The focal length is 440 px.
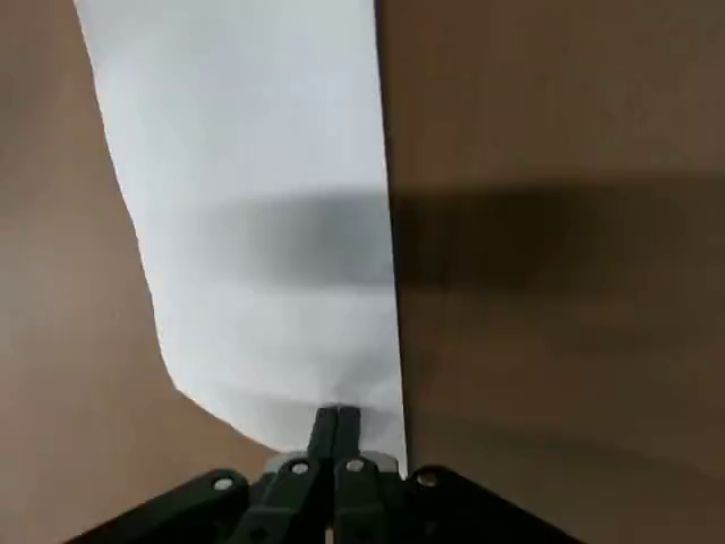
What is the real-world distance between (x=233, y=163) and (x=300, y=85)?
0.118 feet

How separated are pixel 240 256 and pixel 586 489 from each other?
0.131 metres

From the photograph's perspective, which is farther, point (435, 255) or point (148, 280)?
point (148, 280)

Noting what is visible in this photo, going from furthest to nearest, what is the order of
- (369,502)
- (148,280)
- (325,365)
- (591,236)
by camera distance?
1. (148,280)
2. (325,365)
3. (591,236)
4. (369,502)

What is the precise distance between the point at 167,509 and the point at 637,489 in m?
0.117

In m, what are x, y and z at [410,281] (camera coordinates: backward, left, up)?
(-0.139, -0.015, -0.002)

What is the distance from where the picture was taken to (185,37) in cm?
14.3

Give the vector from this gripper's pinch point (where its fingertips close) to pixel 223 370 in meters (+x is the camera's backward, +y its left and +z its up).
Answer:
(-0.023, 0.049, 0.015)

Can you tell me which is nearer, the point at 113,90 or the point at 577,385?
the point at 577,385

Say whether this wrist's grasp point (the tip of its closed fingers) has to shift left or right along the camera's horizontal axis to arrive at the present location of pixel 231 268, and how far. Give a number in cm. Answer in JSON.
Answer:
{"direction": "left", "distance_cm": 4.0}

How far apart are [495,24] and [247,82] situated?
7.5cm

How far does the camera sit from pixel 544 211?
0.374 ft

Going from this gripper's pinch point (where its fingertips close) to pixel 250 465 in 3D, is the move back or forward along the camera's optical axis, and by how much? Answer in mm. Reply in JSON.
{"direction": "forward", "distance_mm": 32}

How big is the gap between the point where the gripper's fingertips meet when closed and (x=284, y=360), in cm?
3.1

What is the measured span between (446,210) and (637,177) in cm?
4.8

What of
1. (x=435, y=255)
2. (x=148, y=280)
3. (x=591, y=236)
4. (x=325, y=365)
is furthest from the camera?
(x=148, y=280)

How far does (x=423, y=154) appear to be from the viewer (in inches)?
5.07

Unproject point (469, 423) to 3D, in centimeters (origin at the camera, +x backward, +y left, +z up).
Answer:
(-13.9, -3.4, -4.8)

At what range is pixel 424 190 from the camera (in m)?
0.131

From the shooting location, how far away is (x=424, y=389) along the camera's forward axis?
145 millimetres

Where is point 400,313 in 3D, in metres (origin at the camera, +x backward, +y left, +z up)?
(-0.143, -0.012, -0.013)

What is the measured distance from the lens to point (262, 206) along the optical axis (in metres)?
0.148

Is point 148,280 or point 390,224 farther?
point 148,280

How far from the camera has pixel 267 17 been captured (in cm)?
12.8

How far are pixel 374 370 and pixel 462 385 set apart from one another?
0.030 metres

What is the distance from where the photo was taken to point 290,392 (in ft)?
0.544

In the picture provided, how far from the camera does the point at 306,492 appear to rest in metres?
0.099
